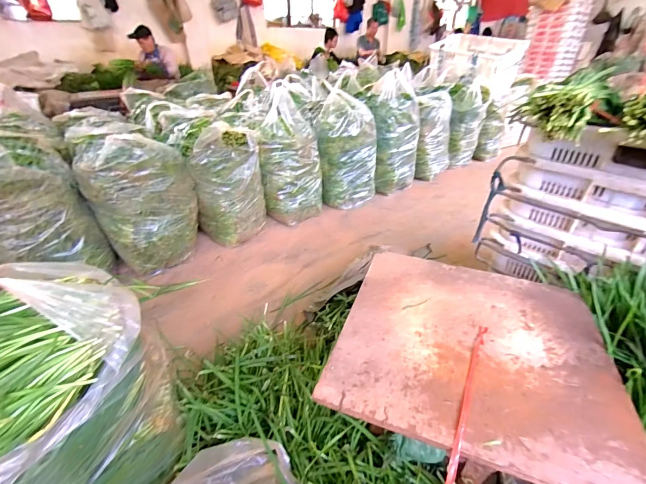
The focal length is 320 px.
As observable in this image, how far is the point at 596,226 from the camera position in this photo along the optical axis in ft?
2.31

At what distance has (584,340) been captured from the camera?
21.84 inches

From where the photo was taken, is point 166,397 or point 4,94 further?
point 4,94

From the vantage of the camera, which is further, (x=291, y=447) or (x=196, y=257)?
(x=196, y=257)

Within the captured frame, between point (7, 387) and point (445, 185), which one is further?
point (445, 185)

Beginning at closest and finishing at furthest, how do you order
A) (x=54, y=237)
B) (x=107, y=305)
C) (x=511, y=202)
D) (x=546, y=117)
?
(x=107, y=305)
(x=546, y=117)
(x=511, y=202)
(x=54, y=237)

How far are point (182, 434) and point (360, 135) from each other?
1.40m

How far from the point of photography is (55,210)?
1017 mm

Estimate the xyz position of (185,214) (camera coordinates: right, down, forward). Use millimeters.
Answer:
(-549, -112, 1274)

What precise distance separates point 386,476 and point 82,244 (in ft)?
3.86

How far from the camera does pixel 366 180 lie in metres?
1.71

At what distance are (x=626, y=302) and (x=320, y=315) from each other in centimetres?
69.0

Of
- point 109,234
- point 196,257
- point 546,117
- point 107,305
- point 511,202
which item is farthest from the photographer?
point 196,257

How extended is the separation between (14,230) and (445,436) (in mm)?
1258

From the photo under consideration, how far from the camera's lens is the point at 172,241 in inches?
49.00

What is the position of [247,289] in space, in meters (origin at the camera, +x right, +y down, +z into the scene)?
(-0.285, 0.179, 1.203)

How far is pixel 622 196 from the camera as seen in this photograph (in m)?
0.67

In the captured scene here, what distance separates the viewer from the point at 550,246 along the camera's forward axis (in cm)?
78.1

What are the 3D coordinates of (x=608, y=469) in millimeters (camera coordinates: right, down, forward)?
(349, 278, 390)

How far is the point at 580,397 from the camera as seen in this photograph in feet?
1.54

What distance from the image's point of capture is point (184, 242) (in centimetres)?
129.9

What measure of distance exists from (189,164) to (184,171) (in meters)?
0.05

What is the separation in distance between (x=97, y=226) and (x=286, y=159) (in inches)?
30.98
